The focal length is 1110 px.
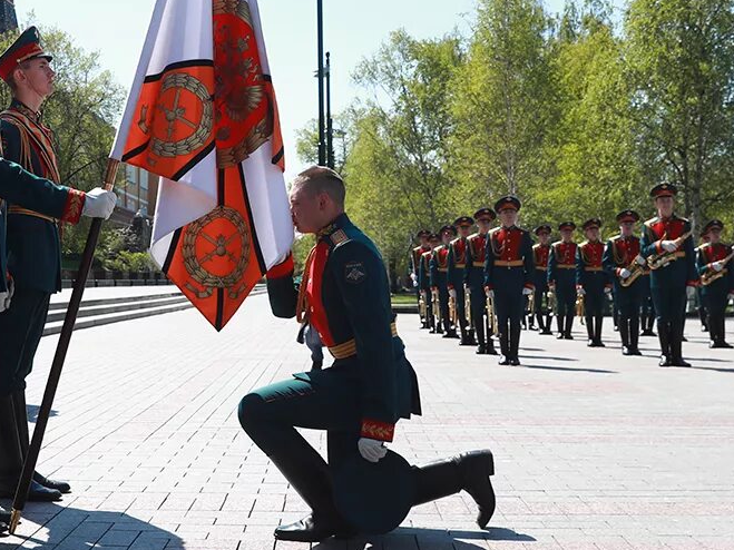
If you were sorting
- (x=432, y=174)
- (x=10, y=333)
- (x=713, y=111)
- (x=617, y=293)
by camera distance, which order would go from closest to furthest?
1. (x=10, y=333)
2. (x=617, y=293)
3. (x=713, y=111)
4. (x=432, y=174)

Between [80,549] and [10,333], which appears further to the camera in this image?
[10,333]

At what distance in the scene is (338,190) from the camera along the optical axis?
5161 millimetres

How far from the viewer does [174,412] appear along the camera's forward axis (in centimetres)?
991

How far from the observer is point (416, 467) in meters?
5.39

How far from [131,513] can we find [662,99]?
3728 cm

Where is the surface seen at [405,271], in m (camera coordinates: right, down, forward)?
(2.20, -0.24, 64.46)

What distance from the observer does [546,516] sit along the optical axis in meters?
5.90

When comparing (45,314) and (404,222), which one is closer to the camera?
(45,314)

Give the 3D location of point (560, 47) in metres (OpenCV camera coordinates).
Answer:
(8.95, -10.59, 52.17)

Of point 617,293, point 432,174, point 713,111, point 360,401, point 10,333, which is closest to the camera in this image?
point 360,401

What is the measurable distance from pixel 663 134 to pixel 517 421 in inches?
1304

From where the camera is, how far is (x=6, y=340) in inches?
236

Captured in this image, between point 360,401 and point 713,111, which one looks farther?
point 713,111

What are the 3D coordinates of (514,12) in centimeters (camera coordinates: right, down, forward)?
(587, -1053, 4483)

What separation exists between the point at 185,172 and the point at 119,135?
377 millimetres

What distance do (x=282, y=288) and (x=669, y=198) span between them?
12386 millimetres

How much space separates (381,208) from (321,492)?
162ft

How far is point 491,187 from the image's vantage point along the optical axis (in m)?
45.9

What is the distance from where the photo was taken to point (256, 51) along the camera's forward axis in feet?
18.9

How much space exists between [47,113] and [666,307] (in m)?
41.5

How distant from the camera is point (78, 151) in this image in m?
53.0

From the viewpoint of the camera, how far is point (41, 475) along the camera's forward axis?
251 inches
